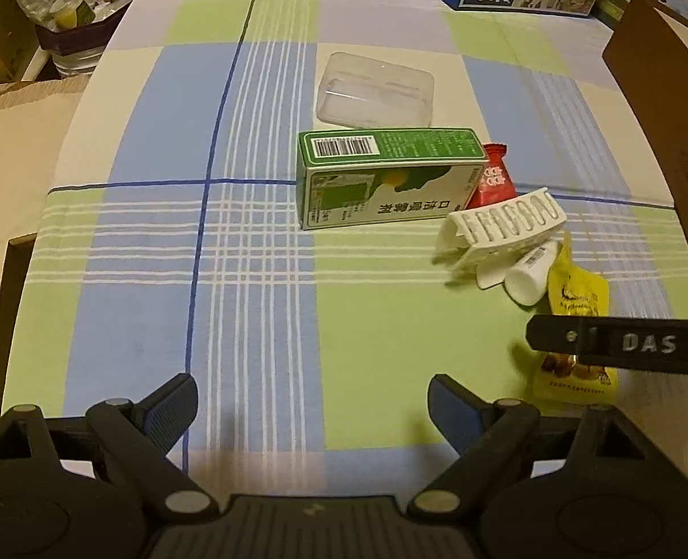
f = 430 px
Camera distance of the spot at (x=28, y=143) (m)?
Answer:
0.609 meters
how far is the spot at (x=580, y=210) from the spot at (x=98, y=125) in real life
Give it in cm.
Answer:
39.8 centimeters
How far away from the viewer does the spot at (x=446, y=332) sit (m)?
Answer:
0.248 meters
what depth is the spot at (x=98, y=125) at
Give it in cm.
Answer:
28.7 centimeters
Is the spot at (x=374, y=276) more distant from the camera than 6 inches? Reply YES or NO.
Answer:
YES
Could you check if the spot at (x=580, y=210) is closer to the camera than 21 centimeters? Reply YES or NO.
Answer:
NO
